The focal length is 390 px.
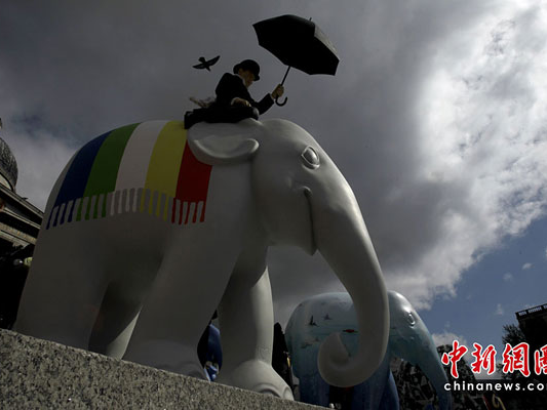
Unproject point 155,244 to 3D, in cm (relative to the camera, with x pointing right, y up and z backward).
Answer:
(-56, -19, -188)

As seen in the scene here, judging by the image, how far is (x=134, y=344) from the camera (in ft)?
5.40

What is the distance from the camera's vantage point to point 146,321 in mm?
1657

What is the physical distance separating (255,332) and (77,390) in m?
1.39

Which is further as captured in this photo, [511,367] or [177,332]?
[511,367]

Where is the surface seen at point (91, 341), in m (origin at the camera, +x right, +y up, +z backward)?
(-0.97, -0.73, -2.12)

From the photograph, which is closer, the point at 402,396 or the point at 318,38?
the point at 318,38

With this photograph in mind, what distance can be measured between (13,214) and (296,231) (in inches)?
759

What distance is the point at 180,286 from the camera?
169cm

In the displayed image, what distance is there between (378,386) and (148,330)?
13.8 ft

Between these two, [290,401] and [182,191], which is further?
[182,191]

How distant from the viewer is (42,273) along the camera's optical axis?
1.79 m

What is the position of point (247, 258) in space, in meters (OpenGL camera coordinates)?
(-0.14, -0.29, -2.15)

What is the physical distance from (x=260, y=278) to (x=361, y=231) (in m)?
0.64

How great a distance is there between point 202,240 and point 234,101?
3.20 feet

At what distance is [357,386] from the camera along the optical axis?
16.8ft

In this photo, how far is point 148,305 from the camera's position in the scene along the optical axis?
5.53 ft

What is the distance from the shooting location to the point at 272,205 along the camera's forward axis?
2.01 meters

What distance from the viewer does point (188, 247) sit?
5.78 ft

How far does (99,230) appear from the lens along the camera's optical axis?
72.4 inches

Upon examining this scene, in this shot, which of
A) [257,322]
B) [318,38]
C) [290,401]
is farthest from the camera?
[318,38]

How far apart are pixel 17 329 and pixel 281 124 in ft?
5.51

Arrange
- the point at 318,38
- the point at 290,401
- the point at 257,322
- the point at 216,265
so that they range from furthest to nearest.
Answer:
1. the point at 318,38
2. the point at 257,322
3. the point at 216,265
4. the point at 290,401
